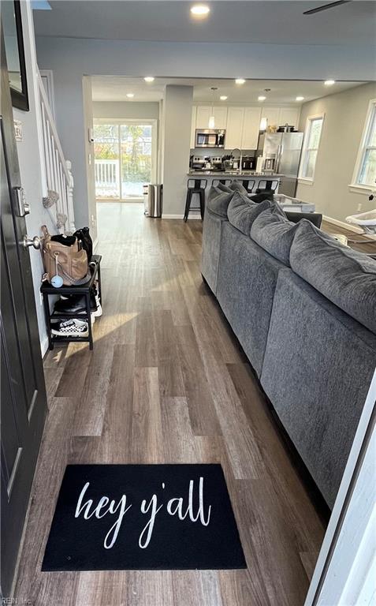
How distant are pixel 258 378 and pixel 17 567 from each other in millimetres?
1388

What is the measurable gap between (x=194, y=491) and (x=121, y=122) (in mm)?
9742

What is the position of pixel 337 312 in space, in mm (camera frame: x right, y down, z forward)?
(561, 34, 1346)

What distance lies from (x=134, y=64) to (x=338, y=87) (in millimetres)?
4443

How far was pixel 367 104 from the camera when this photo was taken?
6.47 m

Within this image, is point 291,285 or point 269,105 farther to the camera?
point 269,105

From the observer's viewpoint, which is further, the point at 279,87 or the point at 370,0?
the point at 279,87

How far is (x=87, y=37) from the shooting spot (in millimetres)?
4184

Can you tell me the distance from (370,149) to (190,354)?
6197 millimetres

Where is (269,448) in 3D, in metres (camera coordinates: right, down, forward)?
(0.39, 0.69, 1.71)

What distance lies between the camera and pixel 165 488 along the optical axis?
1.48m

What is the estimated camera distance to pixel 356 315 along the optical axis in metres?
1.24

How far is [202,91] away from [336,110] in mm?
2819

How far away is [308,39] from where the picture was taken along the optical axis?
4.17 m

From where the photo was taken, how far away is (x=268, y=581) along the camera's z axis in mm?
1178

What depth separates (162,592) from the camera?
44.8 inches

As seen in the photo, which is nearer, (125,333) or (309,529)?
(309,529)

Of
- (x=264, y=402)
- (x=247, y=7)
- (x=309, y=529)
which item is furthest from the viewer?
(x=247, y=7)

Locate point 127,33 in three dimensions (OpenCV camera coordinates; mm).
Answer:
(-681, -3019, 4031)

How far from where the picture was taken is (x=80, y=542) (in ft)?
4.16

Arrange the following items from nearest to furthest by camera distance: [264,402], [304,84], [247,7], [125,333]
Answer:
[264,402]
[125,333]
[247,7]
[304,84]

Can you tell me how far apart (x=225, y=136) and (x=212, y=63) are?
4989 millimetres

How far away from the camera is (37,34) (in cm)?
406
